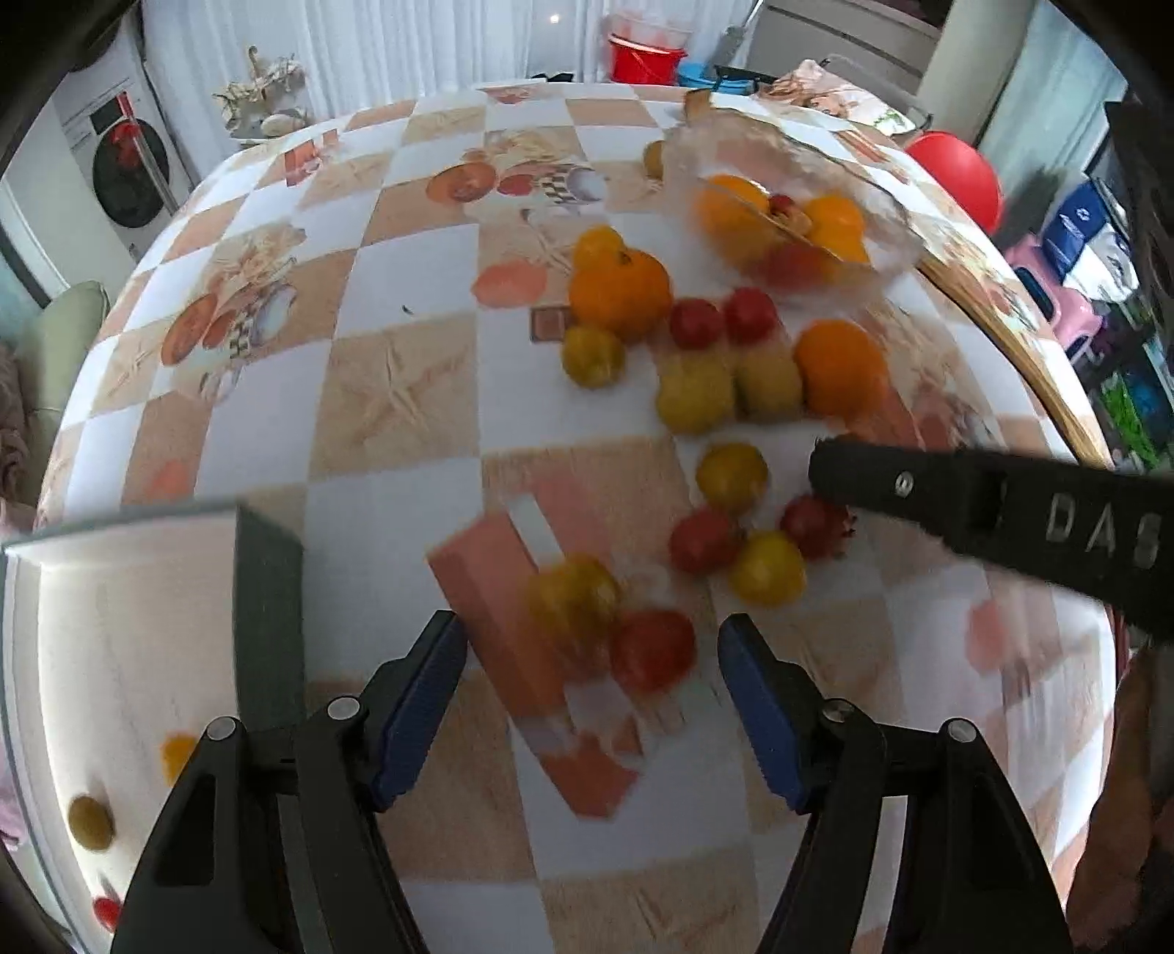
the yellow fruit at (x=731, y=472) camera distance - 0.126 m
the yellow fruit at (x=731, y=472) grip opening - 0.021 m
